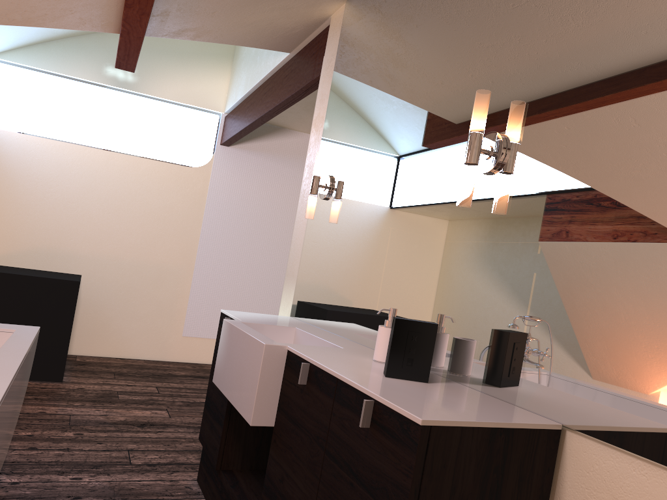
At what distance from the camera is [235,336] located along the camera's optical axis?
2.20 metres

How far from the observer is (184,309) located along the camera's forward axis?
5.72 metres

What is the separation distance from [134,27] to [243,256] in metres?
3.50

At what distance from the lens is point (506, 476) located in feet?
4.03

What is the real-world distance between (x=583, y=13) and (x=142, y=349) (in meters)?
5.04

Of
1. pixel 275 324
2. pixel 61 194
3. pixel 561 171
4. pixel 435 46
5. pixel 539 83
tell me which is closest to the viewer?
pixel 561 171

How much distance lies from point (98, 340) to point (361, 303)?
13.0 ft

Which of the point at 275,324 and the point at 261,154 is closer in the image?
the point at 275,324

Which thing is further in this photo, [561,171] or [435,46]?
[435,46]

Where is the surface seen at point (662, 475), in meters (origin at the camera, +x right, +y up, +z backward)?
(0.61, -0.37, -1.07)

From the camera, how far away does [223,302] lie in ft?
19.3

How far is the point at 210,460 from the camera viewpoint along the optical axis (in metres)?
2.68

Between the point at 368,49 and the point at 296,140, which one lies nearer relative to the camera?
the point at 368,49

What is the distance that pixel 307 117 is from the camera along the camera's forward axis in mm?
5483

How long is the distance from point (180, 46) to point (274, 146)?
4.29 feet

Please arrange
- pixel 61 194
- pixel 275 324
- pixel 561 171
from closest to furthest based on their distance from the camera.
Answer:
pixel 561 171 → pixel 275 324 → pixel 61 194

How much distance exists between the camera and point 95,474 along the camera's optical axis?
2749mm

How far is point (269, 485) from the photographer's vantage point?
185 cm

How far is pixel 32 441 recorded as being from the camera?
3.06 meters

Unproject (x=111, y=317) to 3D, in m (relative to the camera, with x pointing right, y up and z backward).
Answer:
(-2.10, -0.42, -5.47)

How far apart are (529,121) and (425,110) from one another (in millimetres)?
586

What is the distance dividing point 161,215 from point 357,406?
461 cm

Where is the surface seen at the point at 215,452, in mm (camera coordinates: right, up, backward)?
(-517, -784, -2524)
